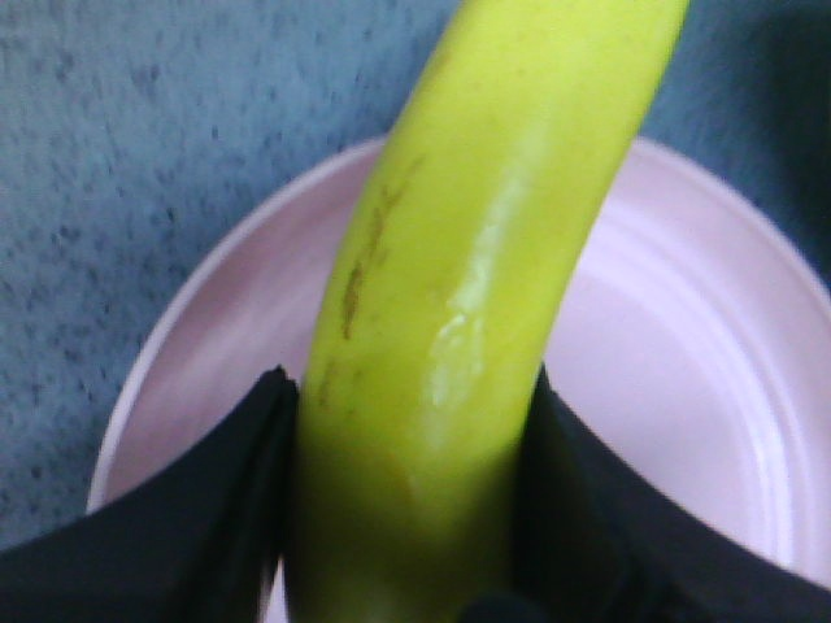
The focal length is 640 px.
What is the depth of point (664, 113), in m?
0.19
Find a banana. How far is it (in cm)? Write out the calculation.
Location: (486, 188)
Opposite edges: (335, 262), (549, 329)
Apparent size = √((549 - 335)² + (329 - 262)²) = 224 px
Real size ≈ 3.7 cm
Depth = focal length × real size / apparent size = 640 × 3.7 / 224 = 10.6 cm
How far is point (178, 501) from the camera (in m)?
0.07
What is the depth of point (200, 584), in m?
0.07
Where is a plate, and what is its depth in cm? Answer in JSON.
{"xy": [688, 351], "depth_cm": 17.5}
